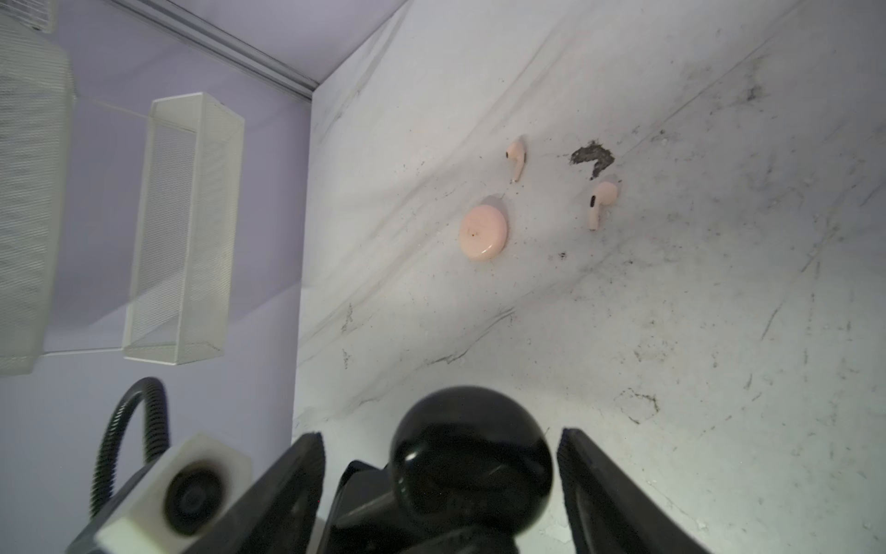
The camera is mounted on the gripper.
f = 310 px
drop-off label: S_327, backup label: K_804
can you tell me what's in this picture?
a wrist camera view looks down on a scuffed white marble-look surface with two pale pink earbuds and a small round pink object, with a shiny black rounded object near the gripper and white mesh baskets on the wall to the left.
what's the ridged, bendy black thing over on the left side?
it looks like a flexible corrugated tube or hose.
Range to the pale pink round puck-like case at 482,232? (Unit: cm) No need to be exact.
28 centimeters
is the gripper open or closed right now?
it looks open, with a gap between its two dark fingers.
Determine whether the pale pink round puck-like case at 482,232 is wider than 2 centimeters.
yes
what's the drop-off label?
the drop-off label is S_327.
